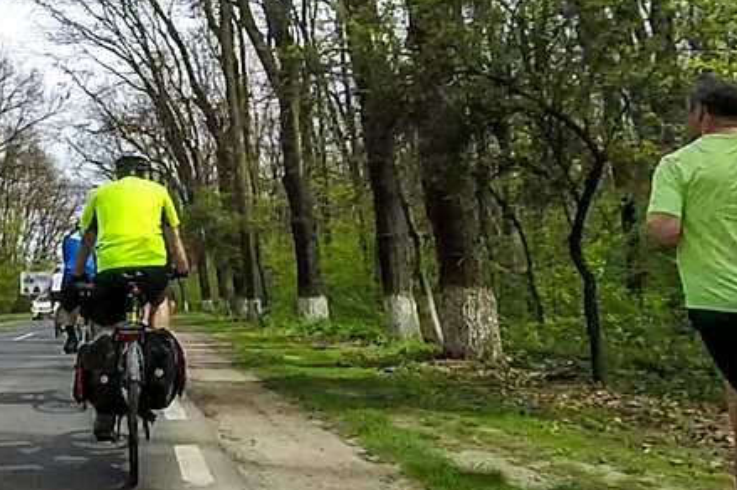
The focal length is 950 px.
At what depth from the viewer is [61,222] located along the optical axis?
67.1 m

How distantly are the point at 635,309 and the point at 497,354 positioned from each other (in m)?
1.74

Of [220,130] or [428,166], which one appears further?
[220,130]

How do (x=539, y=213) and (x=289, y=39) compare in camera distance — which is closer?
(x=539, y=213)

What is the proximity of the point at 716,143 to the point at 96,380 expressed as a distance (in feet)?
11.9

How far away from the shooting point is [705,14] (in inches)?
350

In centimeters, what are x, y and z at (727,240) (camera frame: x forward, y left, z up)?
(370, -135, 2)

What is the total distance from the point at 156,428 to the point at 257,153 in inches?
1278

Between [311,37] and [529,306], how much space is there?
6654mm

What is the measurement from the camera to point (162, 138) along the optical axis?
3973 cm

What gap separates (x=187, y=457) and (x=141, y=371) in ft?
3.50

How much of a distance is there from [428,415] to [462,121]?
11.1 ft

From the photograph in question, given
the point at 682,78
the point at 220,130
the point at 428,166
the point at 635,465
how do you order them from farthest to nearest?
the point at 220,130 → the point at 428,166 → the point at 682,78 → the point at 635,465

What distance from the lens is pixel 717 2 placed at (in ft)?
29.0

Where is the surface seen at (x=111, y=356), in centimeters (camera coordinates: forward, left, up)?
(539, 149, -64)

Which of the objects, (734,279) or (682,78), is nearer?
(734,279)

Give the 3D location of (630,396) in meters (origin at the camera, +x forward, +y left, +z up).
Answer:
(9.59, -2.54, -1.48)

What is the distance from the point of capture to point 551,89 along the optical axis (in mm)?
8962

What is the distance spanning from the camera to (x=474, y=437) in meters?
7.09

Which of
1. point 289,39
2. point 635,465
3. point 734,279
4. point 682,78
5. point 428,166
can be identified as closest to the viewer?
point 734,279

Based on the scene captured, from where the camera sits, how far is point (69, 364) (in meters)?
13.4

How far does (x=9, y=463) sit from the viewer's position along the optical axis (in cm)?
580

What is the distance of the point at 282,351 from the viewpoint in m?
16.2
